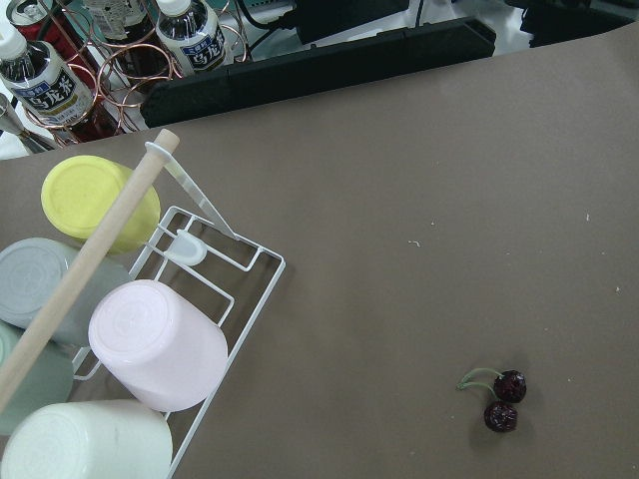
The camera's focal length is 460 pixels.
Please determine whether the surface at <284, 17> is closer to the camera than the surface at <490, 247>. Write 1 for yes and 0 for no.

0

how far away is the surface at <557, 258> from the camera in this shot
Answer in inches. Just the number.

16.8

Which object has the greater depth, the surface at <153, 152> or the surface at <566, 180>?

surface at <566, 180>

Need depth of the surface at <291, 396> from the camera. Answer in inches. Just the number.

15.9

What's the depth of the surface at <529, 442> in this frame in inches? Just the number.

14.9

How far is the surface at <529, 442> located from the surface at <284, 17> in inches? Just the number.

22.6

